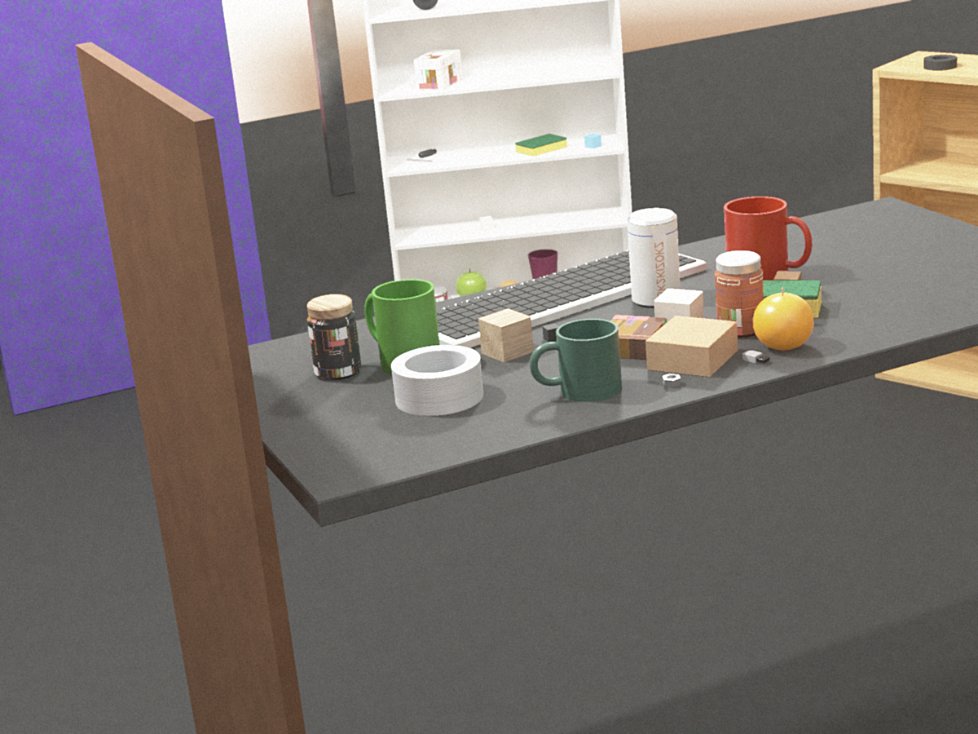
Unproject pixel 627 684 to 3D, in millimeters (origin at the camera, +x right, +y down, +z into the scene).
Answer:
(214, 493, 2680)

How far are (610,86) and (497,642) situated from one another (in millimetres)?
1915

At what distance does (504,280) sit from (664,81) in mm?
2427

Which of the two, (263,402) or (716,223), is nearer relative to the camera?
(263,402)

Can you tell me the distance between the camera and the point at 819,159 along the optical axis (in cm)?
542.1

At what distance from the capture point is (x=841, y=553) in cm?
301.4

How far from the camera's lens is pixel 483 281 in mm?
4395

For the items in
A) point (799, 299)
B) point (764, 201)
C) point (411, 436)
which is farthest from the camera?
point (764, 201)

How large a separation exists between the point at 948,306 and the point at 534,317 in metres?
0.538

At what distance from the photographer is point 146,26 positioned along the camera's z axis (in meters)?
3.837

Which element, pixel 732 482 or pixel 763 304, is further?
pixel 732 482

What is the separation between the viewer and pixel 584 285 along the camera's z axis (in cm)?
238.7

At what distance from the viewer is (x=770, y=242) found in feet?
7.673

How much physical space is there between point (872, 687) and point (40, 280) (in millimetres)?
2164

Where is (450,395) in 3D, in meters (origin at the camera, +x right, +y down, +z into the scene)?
(-0.046, 0.034, 2.040)

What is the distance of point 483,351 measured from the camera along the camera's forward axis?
222.0 centimetres

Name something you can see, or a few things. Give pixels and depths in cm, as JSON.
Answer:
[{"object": "block", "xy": [550, 332], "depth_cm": 223.7}]

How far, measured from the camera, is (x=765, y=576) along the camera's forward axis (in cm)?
296.2
